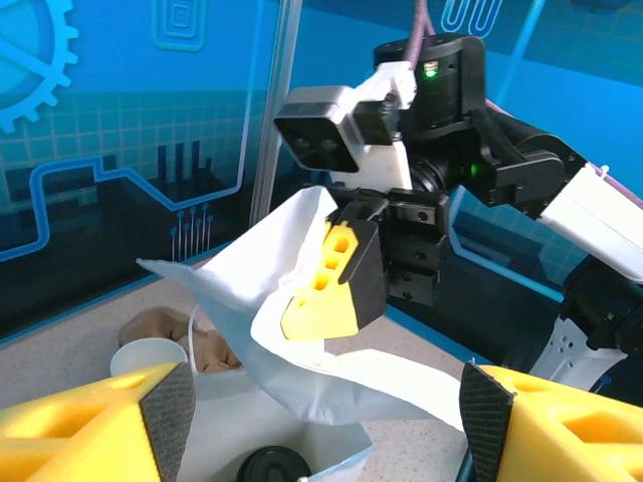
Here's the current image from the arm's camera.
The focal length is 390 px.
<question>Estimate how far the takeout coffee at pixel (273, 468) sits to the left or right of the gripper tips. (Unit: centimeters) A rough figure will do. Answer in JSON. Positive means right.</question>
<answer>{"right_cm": -6}</answer>
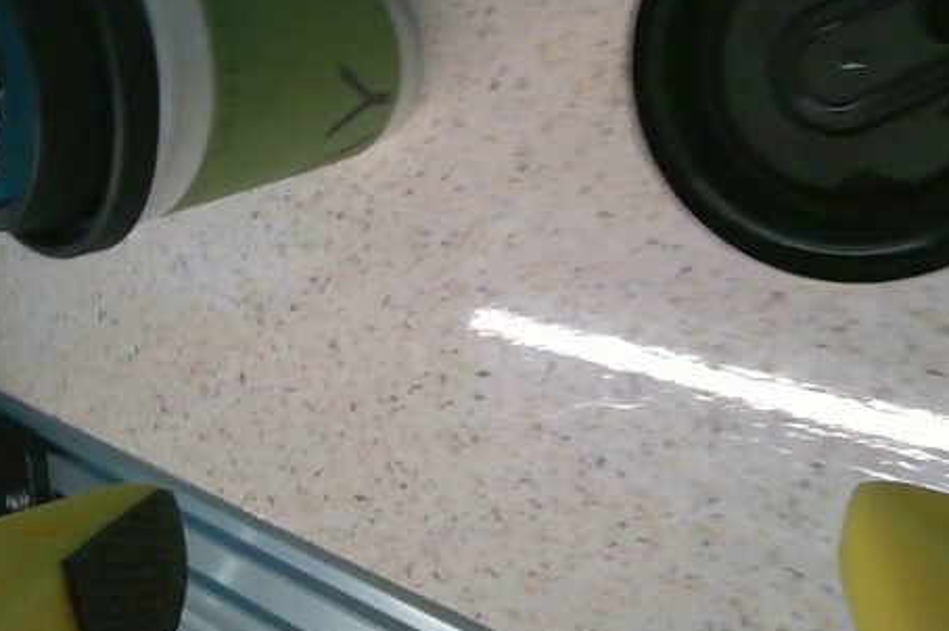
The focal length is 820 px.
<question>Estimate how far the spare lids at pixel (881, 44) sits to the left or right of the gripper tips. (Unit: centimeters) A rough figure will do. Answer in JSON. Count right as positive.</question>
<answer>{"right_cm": 8}</answer>
